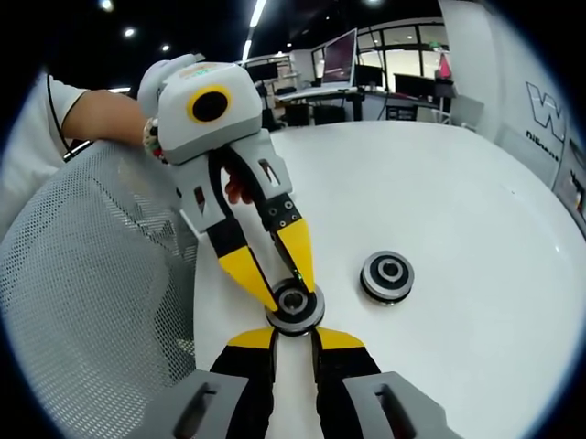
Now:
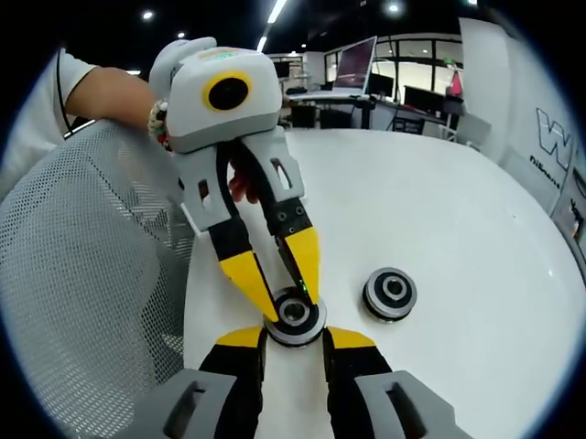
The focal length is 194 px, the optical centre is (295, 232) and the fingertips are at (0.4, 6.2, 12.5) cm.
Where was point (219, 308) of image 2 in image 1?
[225, 304]
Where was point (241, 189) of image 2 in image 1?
[236, 192]
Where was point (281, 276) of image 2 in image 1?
[280, 269]
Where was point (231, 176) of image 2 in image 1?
[226, 181]
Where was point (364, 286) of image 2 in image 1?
[361, 270]
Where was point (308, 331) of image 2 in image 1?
[308, 317]
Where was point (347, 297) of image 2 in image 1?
[345, 282]
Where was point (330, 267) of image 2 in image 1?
[326, 255]
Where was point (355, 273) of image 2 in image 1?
[352, 258]
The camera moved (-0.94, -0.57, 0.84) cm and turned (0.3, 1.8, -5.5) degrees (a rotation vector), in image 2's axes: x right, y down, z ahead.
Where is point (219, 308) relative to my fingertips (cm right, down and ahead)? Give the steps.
In image 1: (225, 304)
Lens distortion: too large to triangulate
Depth by eye ~ 13.9 cm
Right of the camera ~ -6.1 cm
Down from the camera ~ 6.1 cm
From the fingertips = (right, down, depth) - fingertips = (-6.1, 6.1, 13.9) - (0.4, 6.2, 12.5) = (-6.5, -0.1, 1.4) cm
Between the fingers? no
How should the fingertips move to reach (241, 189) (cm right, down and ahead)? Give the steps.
In image 1: (236, 192)
Lens distortion: small
Corrected for the turn = (236, 192) rotated by (-0.3, -1.8, 5.5) degrees = (233, 187)
Shift in x = 233 - 241 = -8 px, too small to triangulate
Depth by eye ~ 16.8 cm
Right of the camera ~ -4.9 cm
Down from the camera ~ -3.9 cm
From the fingertips = (right, down, depth) - fingertips = (-4.9, -3.9, 16.8) - (0.4, 6.2, 12.5) = (-5.3, -10.1, 4.3) cm
Between the fingers? no
